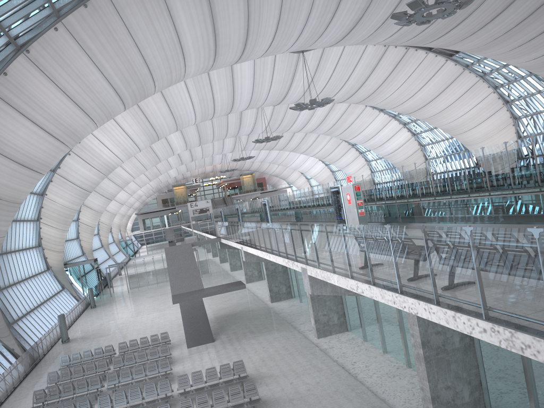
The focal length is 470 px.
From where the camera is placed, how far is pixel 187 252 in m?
28.4

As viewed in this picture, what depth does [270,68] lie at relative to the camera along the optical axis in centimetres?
4265

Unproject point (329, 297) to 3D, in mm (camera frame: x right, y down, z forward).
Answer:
(2753, 4479, 22503)

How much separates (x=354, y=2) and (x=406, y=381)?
2149cm

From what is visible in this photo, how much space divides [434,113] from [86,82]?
39.8 meters

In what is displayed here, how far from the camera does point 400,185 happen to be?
62.8 ft

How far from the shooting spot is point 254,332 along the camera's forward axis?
82.4 ft

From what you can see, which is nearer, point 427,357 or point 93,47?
point 427,357

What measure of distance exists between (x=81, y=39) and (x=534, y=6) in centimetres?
2766

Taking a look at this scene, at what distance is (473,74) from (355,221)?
3691cm

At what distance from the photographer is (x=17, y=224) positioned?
35287 millimetres

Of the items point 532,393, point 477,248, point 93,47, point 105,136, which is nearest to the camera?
point 477,248

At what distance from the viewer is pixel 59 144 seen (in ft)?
86.5

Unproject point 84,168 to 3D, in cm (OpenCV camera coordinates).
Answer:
(-1651, -311, 4141)

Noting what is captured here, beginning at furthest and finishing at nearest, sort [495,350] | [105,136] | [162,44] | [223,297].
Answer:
[105,136] > [223,297] > [162,44] > [495,350]

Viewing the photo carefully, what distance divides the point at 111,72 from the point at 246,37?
8.14 meters

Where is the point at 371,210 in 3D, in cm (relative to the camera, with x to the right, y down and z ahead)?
(393, 24, 1870)

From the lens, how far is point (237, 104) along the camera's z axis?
153ft

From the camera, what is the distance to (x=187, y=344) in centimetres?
2462

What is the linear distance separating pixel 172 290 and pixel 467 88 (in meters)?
38.5

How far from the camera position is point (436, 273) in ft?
19.7

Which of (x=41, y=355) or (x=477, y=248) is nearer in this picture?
(x=477, y=248)

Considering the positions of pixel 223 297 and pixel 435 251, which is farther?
pixel 223 297
